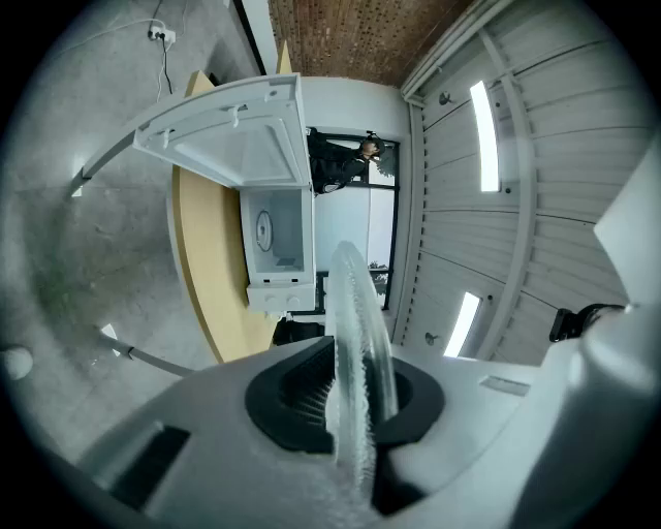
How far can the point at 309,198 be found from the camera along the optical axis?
46.2 centimetres

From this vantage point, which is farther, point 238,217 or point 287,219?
point 287,219

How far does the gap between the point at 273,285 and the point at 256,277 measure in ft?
0.225

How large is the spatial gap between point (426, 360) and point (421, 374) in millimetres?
13

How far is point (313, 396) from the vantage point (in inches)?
3.08

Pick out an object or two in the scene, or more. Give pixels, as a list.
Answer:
- plate (358, 340)

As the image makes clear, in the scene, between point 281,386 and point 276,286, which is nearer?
point 281,386

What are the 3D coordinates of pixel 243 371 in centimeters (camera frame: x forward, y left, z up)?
(6.0, 4.2, -5.2)

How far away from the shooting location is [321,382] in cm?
8.6

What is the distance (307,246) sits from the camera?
1.664 ft

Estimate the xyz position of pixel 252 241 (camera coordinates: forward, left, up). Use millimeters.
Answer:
(488, 265, 72)

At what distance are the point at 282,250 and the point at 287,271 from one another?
0.207m

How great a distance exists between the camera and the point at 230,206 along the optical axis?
411mm

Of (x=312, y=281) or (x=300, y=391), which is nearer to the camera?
(x=300, y=391)

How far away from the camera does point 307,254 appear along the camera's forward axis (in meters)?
0.515

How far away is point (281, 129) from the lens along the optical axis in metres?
0.158

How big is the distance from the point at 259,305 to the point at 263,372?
0.508m

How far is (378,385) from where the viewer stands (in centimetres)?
7.0
